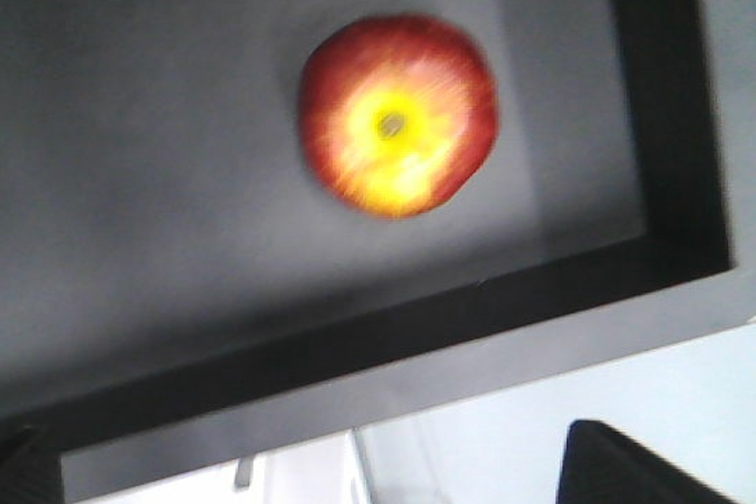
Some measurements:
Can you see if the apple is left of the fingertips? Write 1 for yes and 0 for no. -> 0
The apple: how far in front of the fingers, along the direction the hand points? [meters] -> I'd say 0.142 metres.
